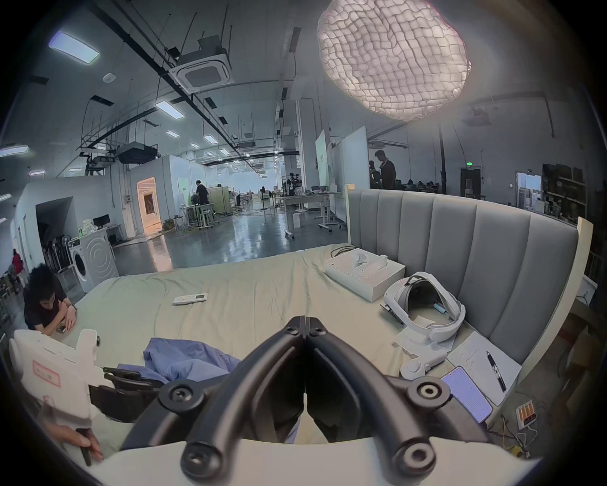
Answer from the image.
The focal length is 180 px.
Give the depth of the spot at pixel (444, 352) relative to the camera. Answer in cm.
29.1

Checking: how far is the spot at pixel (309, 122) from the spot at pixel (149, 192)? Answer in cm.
681.8

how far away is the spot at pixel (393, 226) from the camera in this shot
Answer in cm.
70.1

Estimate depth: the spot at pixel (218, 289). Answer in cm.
73.3

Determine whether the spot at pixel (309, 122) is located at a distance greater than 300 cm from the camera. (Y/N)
Y.

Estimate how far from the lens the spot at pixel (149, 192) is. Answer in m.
5.367

